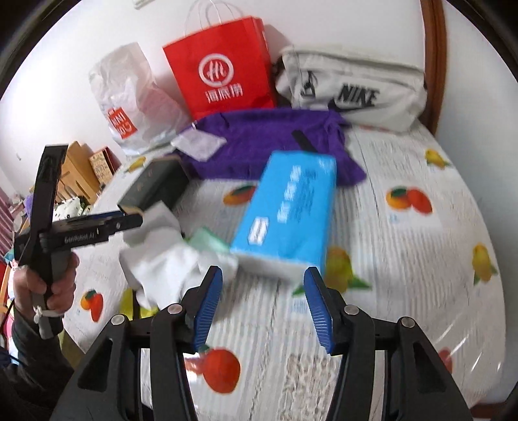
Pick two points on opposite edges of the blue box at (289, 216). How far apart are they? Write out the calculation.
Actual span ≈ 8.5 cm
Edges: (247, 210), (329, 222)
Apparent span = √((329 − 247)² + (222 − 210)²) = 83 px
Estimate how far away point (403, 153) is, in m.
0.302
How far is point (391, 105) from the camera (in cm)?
30.6
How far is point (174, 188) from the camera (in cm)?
31.3
